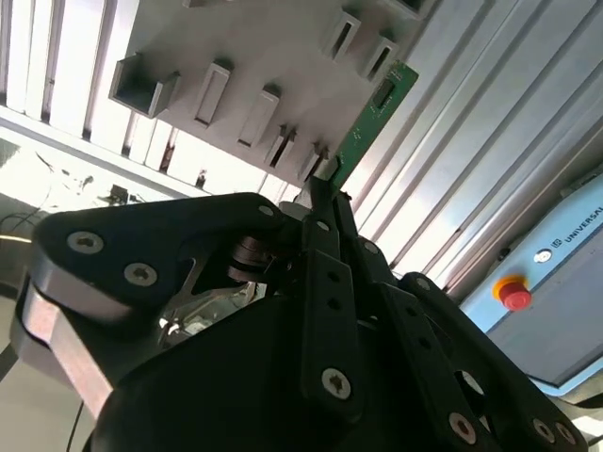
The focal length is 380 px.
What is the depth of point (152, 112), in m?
0.307
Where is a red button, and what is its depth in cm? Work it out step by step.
Location: (515, 297)
Opposite edges: (504, 286), (525, 307)
Apparent size = sqrt((525 - 504)**2 + (307 - 286)**2) = 30 px
Actual size ~ 3.2 cm
Distance from the camera = focal length * actual size / apparent size = 380 * 3.2 / 30 = 40.5 cm
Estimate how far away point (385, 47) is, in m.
0.296
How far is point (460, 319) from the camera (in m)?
0.112
